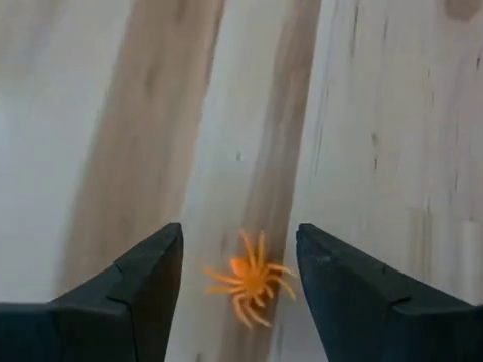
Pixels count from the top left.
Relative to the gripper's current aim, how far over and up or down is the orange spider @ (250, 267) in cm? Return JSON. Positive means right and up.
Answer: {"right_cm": 0.4, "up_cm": -1.9}
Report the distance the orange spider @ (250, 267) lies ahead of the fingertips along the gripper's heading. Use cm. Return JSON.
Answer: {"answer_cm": 1.2}
